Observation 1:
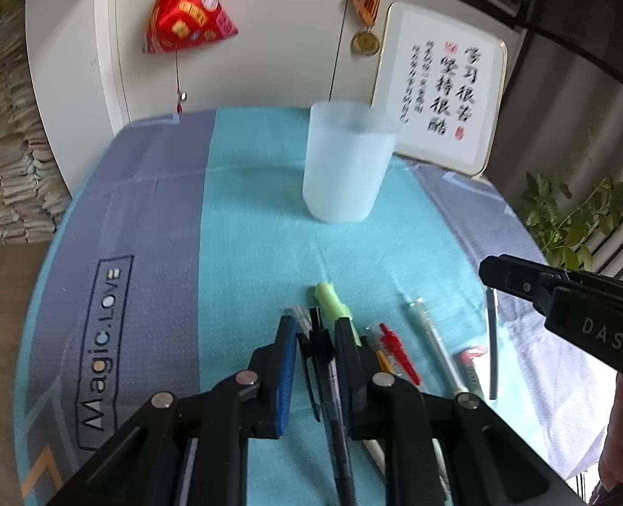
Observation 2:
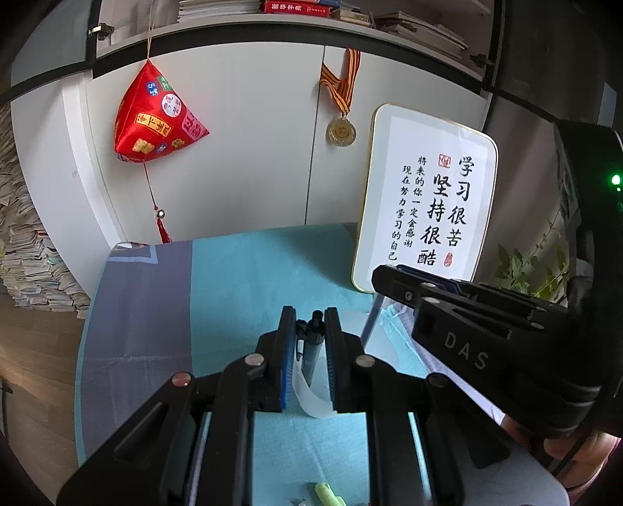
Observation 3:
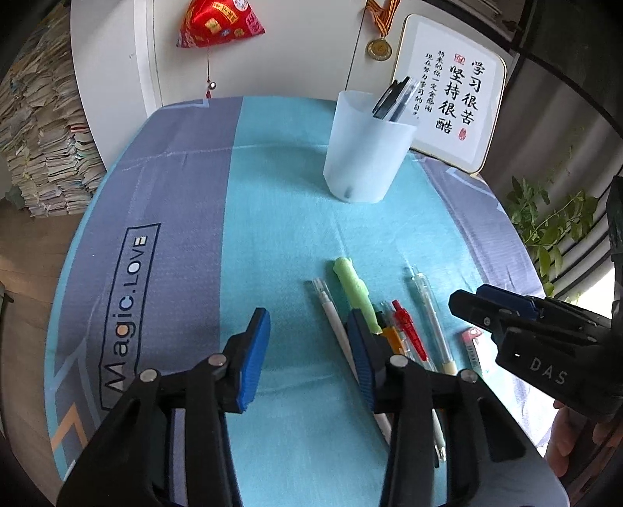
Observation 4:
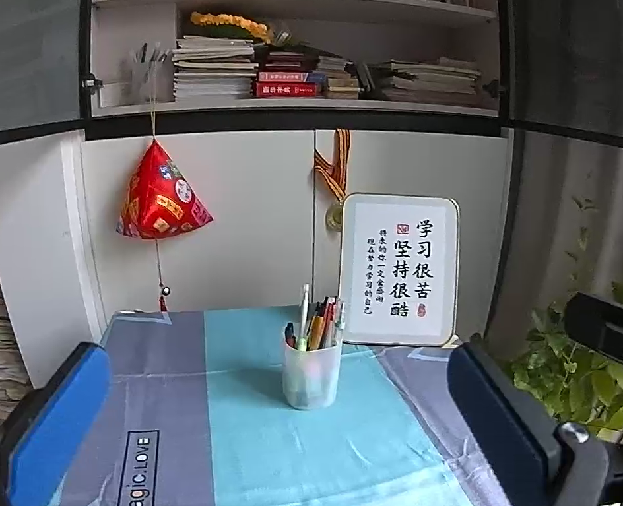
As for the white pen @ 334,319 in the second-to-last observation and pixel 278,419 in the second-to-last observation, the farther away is the white pen @ 334,319 in the second-to-last observation.
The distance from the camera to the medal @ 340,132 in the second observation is 47.5 centimeters.
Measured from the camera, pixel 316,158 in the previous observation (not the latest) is 26.2 centimeters away.
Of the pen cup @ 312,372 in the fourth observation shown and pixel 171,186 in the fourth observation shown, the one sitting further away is pixel 171,186 in the fourth observation shown.
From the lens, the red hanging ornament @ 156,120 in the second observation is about 26.7 centimeters away.
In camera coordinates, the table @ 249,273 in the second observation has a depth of 31.0 centimeters.
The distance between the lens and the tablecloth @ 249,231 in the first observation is 23.7 centimeters.
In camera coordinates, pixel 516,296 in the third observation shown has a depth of 12.6 centimeters.
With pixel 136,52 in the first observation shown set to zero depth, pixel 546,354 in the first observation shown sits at -22.0 centimeters.
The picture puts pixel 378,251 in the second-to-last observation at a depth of 20.3 centimeters.
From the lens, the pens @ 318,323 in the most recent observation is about 49.5 centimeters away.
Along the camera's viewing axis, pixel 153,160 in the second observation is 40.1 centimeters out.
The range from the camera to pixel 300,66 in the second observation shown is 35.7 centimeters.
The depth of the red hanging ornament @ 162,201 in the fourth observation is 70.0 centimeters.
